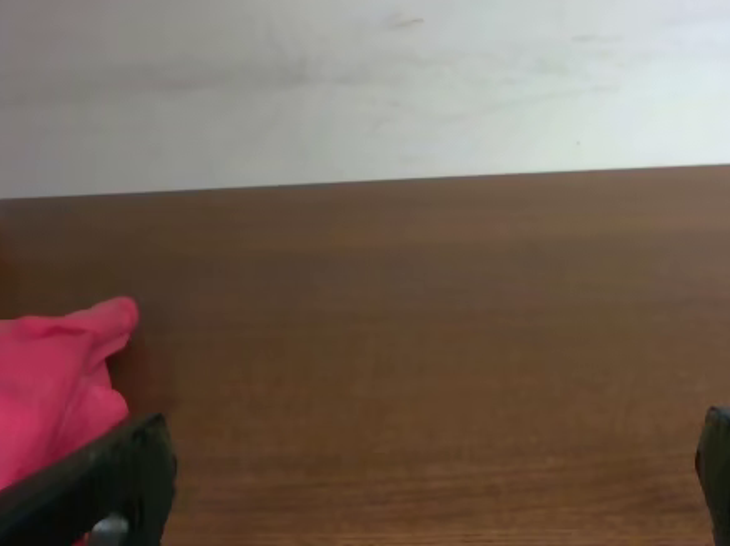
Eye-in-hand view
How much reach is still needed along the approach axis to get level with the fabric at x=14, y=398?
About 13.8 centimeters

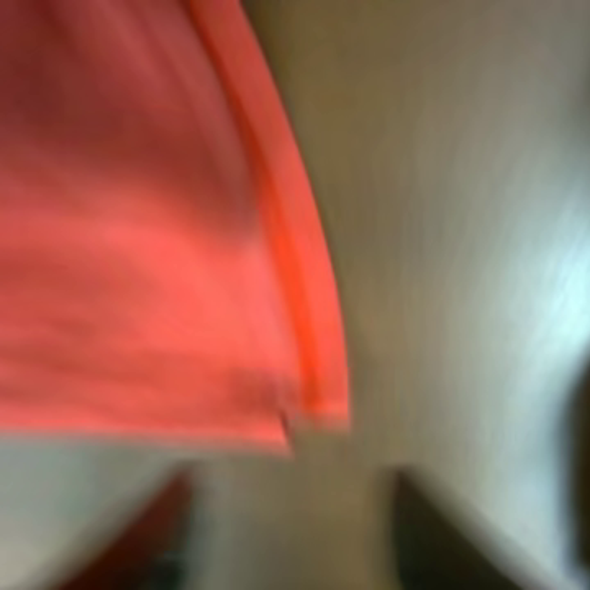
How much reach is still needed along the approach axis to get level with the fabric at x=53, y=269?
About 6.3 centimeters

